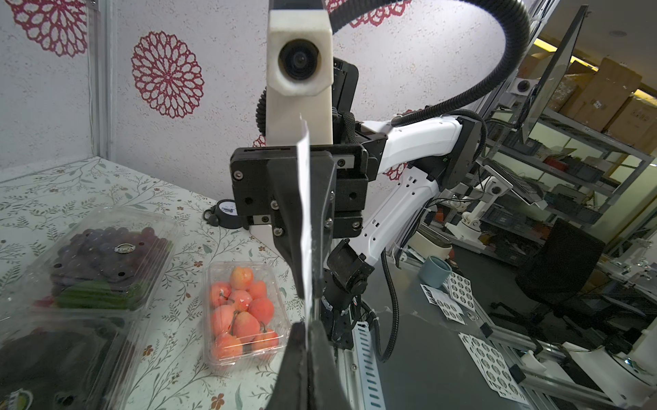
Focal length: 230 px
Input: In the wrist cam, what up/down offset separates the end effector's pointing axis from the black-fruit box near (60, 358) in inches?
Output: 6.2 down
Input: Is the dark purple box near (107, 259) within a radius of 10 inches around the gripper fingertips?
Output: Nope.
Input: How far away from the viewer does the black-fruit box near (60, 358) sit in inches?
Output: 9.4
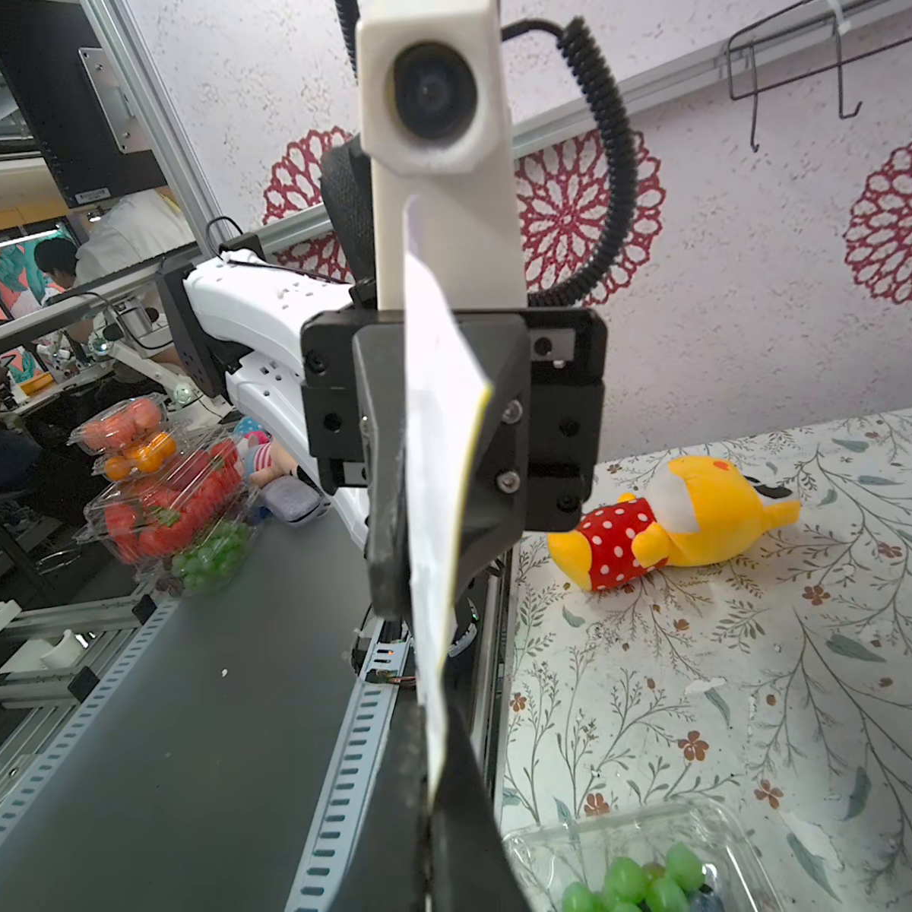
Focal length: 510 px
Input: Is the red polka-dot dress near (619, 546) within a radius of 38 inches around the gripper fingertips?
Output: Yep.
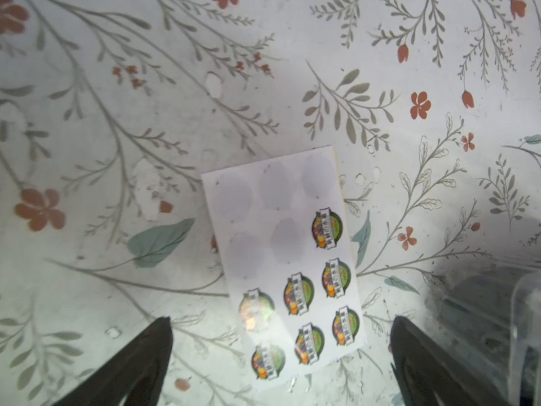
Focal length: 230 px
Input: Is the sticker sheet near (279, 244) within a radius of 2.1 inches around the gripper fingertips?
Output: Yep.
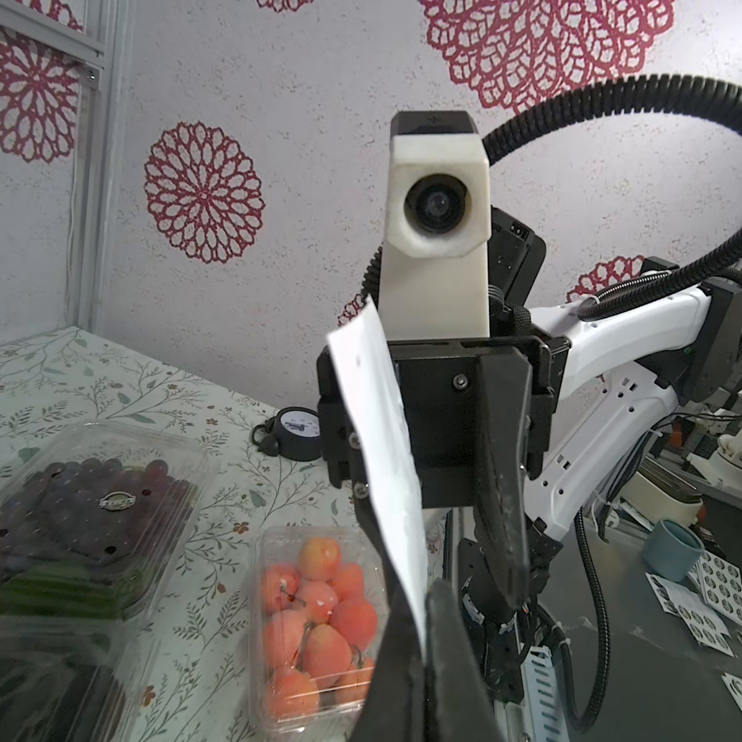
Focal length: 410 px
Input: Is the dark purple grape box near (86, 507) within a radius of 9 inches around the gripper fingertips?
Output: Nope.
